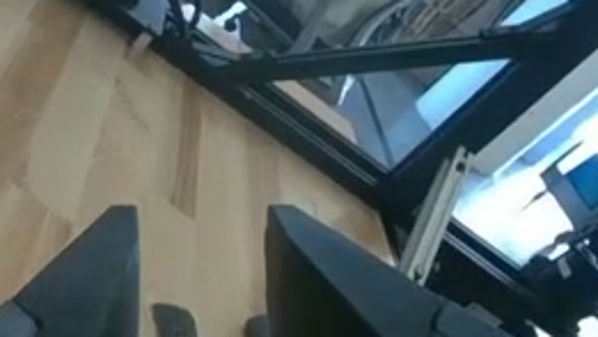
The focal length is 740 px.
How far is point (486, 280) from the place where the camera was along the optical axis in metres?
0.85

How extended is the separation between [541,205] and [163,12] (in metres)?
3.88

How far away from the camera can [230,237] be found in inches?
21.68

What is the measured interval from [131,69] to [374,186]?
29.2cm

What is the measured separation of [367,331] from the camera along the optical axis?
0.243 feet

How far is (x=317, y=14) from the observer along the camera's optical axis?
2284 millimetres

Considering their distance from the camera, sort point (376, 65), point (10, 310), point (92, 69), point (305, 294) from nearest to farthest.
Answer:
point (10, 310)
point (305, 294)
point (92, 69)
point (376, 65)

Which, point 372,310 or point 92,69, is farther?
point 92,69

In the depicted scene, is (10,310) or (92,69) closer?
(10,310)

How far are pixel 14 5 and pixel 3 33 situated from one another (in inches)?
2.08

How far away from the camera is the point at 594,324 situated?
908mm

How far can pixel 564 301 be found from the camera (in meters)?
0.89

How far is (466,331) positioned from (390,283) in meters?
0.01

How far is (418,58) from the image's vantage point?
72.2cm

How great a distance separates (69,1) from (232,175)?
213 millimetres

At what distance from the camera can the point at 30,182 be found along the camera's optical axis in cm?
42.1

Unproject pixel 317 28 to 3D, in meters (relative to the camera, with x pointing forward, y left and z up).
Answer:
(2.287, -0.048, 0.426)

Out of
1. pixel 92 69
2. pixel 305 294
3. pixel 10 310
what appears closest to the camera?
pixel 10 310

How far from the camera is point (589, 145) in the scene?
434.6 cm

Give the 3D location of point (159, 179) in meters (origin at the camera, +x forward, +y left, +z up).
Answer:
(0.531, 0.101, -0.008)

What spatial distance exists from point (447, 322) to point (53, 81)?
48.8 cm

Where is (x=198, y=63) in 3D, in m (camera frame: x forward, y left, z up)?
(0.705, 0.097, 0.101)
